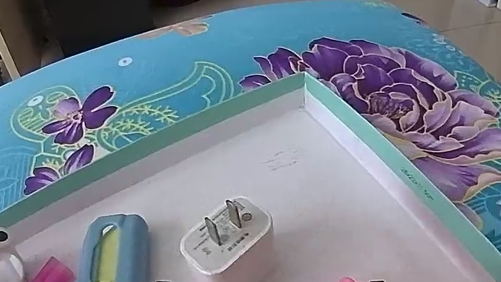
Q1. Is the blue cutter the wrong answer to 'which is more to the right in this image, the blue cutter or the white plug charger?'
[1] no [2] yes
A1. 2

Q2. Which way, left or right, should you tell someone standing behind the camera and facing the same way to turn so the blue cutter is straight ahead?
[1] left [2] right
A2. 1

